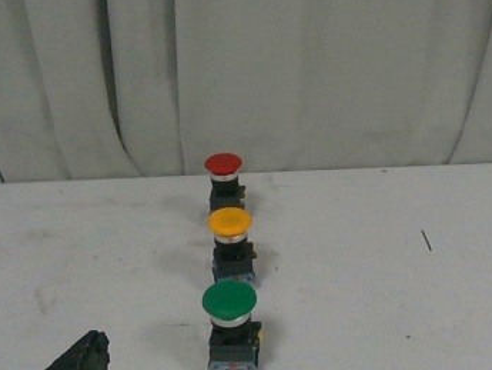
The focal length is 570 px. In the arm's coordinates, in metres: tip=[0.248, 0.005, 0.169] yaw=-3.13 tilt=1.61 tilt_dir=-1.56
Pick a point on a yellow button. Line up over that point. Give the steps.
Yellow button: at (230, 243)
Where the gripper would land: below the image
Offset right in the image ≈ -0.048 m
Offset up in the image ≈ 0.335 m
Image right, in the arm's axes = (cos(yaw), sin(yaw)) = (cos(-3.13), sin(-3.13)) = (-1.000, -0.012)
Image up, in the arm's axes = (-sin(yaw), cos(yaw)) = (0.012, -1.000)
Move = offset right · image right + offset up · image up = -0.048 · (-1.000, -0.012) + 0.335 · (0.012, -1.000) = (0.052, -0.334) m
New position = tip + move = (0.248, 0.005) + (0.052, -0.334) = (0.300, -0.329) m
Distance to move = √(0.052² + (-0.334)²) = 0.338 m
Lined up already (within 0.02 m)? 0.338 ≥ 0.02, so no
